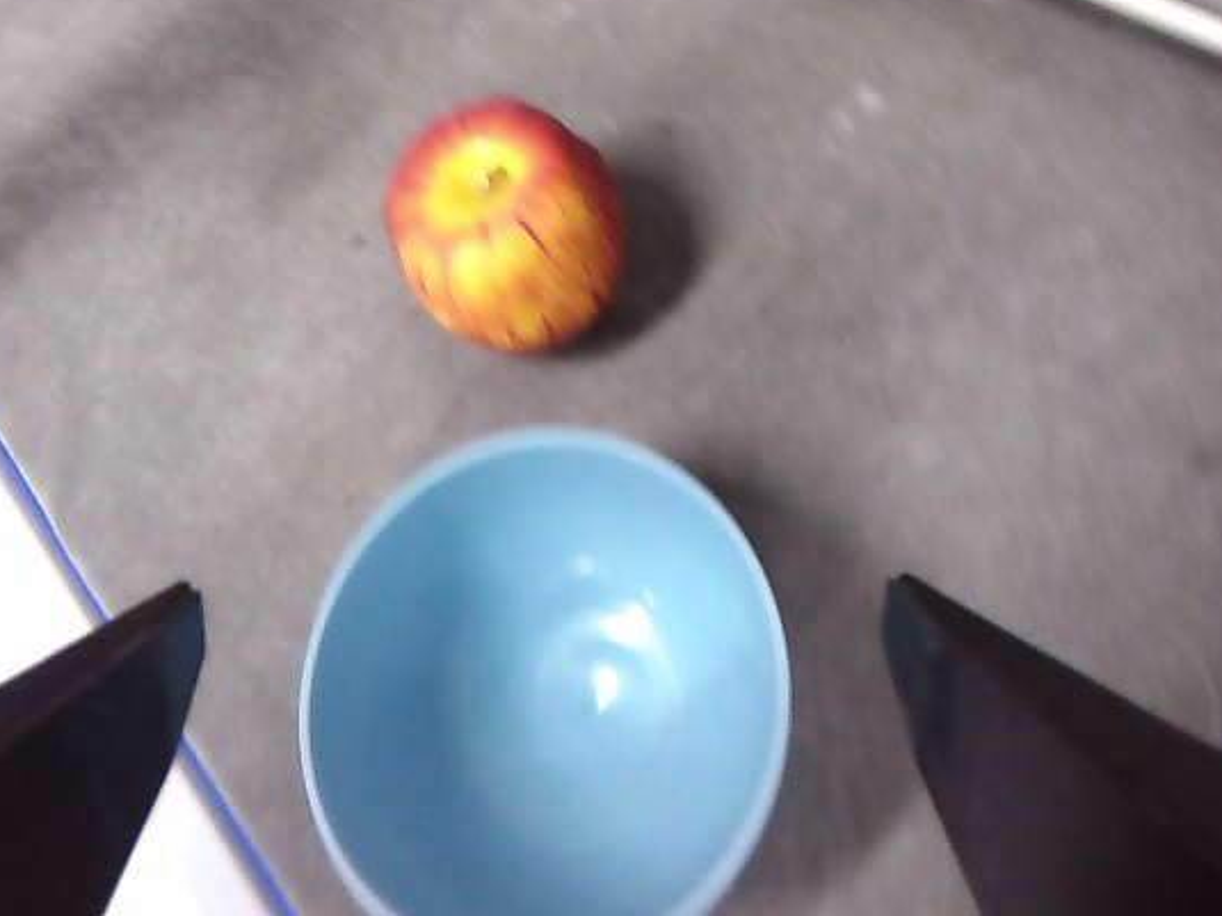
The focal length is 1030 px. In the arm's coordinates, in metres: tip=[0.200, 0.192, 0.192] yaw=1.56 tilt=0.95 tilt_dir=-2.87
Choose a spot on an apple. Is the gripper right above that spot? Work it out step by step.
Apple: pixel (503, 209)
Where the gripper would land: (756, 772)
Offset right in the image: about -0.052 m
Offset up in the image: about 0.149 m
Image right, in the arm's axes = (cos(yaw), sin(yaw)) = (cos(1.56), sin(1.56)) = (0.011, 1.000)
Image up, in the arm's axes = (-sin(yaw), cos(yaw)) = (-1.000, 0.011)
Move = offset right * image right + offset up * image up = -0.052 * (0.011, 1.000) + 0.149 * (-1.000, 0.011) = (-0.150, -0.050) m
New position = tip + move = (0.200, 0.192) + (-0.150, -0.050) = (0.050, 0.142) m
Distance to move = sqrt((-0.150)^2 + (-0.050)^2) = 0.158 m
Lined up (within 0.02 m)? 0.158 >= 0.02, so no
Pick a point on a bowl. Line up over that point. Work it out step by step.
Bowl: pixel (542, 722)
Where the gripper would land: (756, 772)
Offset right in the image: about -0.066 m
Offset up in the image: about 0.022 m
Image right, in the arm's axes = (cos(yaw), sin(yaw)) = (cos(1.56), sin(1.56)) = (0.011, 1.000)
Image up, in the arm's axes = (-sin(yaw), cos(yaw)) = (-1.000, 0.011)
Move = offset right * image right + offset up * image up = -0.066 * (0.011, 1.000) + 0.022 * (-1.000, 0.011) = (-0.023, -0.066) m
New position = tip + move = (0.200, 0.192) + (-0.023, -0.066) = (0.177, 0.126) m
Distance to move = sqrt((-0.023)^2 + (-0.066)^2) = 0.070 m
Lined up before moving (within 0.02 m)? 0.070 >= 0.02, so no
